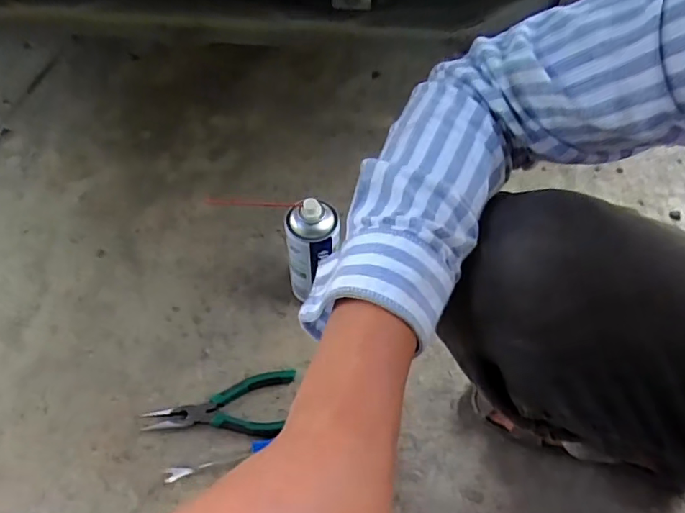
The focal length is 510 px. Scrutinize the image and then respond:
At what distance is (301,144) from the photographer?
904mm

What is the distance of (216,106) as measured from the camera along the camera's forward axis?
2.925 feet

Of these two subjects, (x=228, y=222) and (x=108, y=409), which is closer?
(x=108, y=409)

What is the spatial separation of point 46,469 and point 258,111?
631 mm

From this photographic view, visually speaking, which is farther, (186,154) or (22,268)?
(186,154)

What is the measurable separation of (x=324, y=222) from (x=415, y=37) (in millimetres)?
258

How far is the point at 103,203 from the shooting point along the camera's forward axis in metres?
0.81

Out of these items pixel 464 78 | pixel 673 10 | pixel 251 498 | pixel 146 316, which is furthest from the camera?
pixel 146 316

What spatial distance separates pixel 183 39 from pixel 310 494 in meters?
0.62

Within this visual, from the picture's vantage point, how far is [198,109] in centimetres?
90.0

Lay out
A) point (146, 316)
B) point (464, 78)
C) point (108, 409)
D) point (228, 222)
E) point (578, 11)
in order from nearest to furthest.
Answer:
point (578, 11)
point (464, 78)
point (108, 409)
point (146, 316)
point (228, 222)

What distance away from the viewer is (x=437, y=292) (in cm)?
25.6

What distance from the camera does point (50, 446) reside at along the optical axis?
605 mm

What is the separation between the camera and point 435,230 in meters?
0.26

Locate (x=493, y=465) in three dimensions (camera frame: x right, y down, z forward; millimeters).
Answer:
(176, 244, 619)

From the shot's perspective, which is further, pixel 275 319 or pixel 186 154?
pixel 186 154

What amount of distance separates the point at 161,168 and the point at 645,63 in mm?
763

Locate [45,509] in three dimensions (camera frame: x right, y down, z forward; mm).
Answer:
(-338, 288, 567)

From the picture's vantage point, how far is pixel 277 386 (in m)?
0.65

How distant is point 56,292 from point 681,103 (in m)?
0.75

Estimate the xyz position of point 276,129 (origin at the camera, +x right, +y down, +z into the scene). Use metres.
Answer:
(-0.117, -0.224, 0.897)

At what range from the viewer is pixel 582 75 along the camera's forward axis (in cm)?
26.3

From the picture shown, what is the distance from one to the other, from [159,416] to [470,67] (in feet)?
1.77
